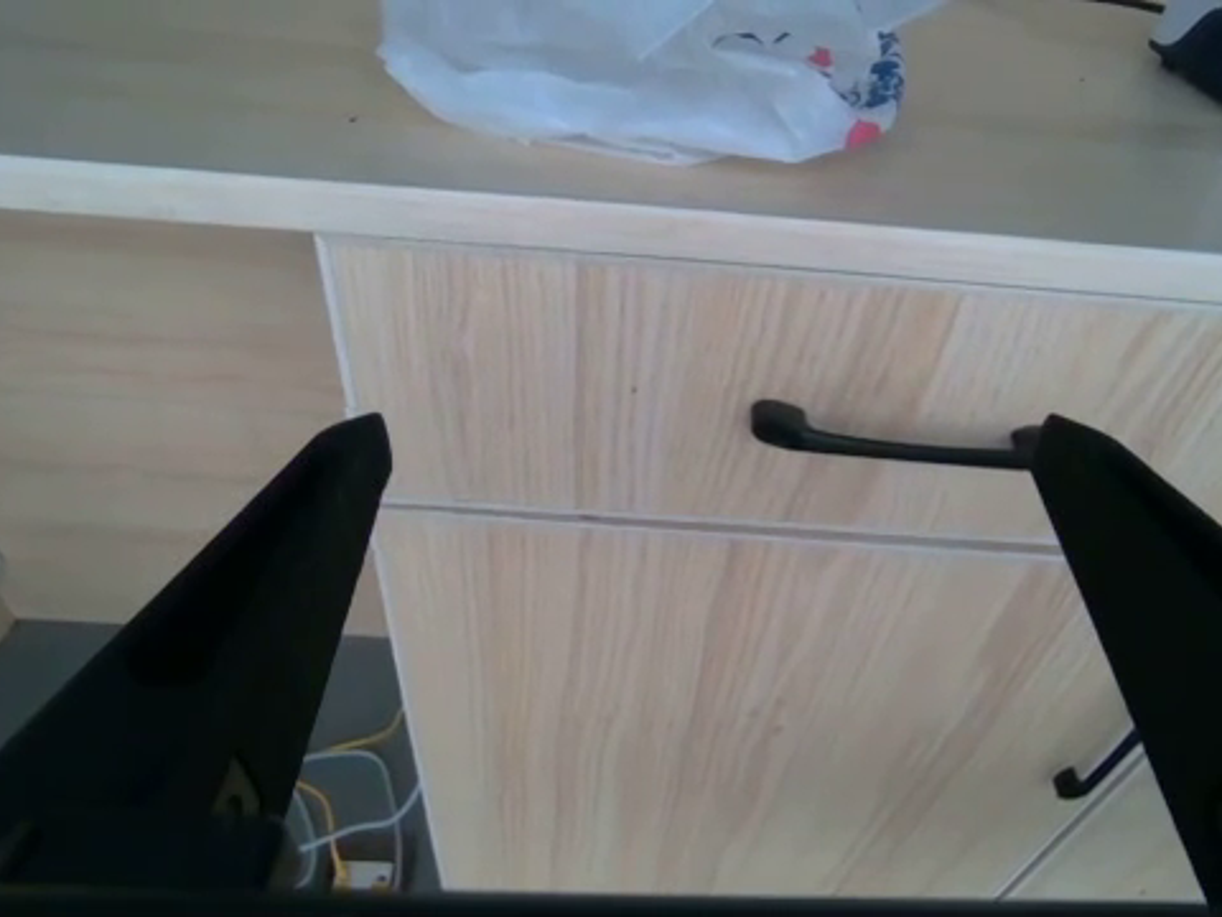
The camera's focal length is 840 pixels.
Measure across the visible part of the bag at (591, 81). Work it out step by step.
Actual size ≈ 18.8 cm
Edge pixels: (400, 81), (902, 81)
Size in the image = 902 − 400 = 502 px
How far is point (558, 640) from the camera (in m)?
0.42
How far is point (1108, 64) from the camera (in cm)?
43.8
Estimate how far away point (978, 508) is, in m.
0.35
